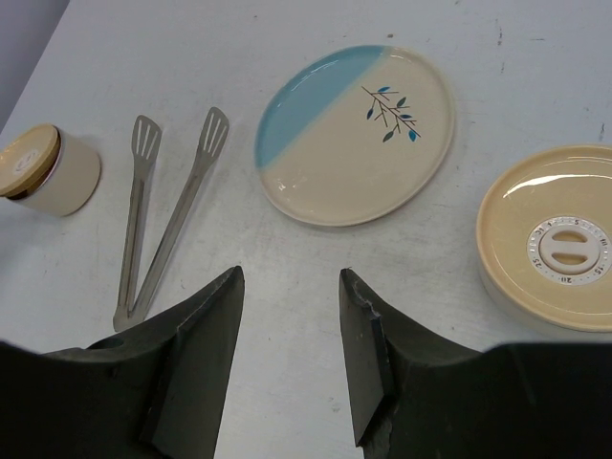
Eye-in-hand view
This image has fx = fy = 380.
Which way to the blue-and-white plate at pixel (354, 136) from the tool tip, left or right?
Right.
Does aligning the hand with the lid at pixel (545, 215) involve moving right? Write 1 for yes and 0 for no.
1
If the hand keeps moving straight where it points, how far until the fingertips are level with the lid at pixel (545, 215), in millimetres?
75 millimetres.
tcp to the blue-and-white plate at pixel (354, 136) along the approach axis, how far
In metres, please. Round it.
0.24 metres.
